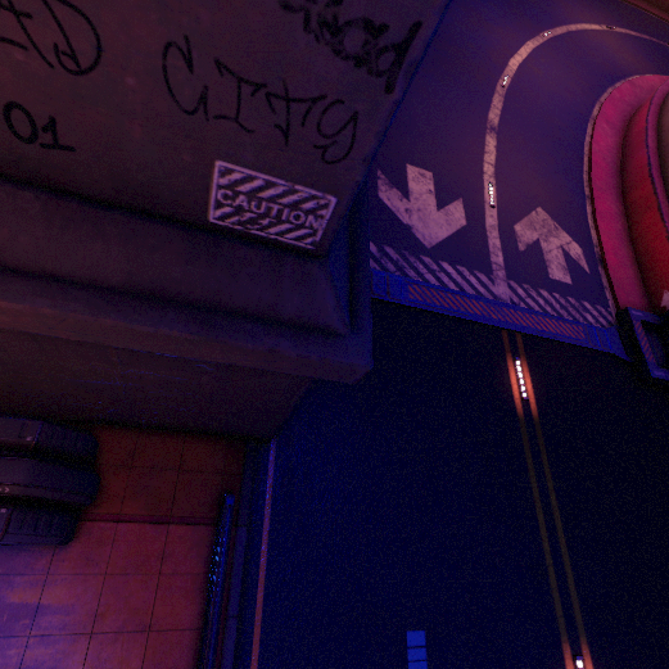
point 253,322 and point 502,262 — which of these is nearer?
point 253,322

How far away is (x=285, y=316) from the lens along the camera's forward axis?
3.90 m

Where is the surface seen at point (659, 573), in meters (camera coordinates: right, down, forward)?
(7.61, 5.60, 8.96)

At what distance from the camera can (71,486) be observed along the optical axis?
17.1 ft

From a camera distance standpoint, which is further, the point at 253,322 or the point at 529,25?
the point at 529,25

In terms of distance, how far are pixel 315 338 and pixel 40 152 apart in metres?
2.43

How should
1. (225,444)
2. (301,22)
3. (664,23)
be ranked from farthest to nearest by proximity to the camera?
(664,23), (225,444), (301,22)

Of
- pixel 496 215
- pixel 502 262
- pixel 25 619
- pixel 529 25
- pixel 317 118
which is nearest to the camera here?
pixel 317 118

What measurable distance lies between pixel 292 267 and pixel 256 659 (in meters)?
5.90

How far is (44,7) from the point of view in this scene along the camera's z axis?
225cm

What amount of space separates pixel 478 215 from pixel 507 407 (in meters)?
6.58

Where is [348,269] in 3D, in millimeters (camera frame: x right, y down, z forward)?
(160, -684, 4442)

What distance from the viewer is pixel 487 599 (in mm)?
7393

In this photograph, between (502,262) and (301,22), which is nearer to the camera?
(301,22)

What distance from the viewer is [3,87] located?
2.60 metres

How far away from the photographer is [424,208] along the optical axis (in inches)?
492

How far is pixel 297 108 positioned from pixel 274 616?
687cm

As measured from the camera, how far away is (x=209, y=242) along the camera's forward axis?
3.56 meters

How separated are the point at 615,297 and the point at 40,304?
1567 centimetres

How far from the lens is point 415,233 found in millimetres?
11816

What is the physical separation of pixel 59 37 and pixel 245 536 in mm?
6342

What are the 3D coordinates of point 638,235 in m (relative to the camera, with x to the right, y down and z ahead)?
(11.58, -3.71, 15.48)

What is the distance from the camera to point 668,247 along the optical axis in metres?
14.1
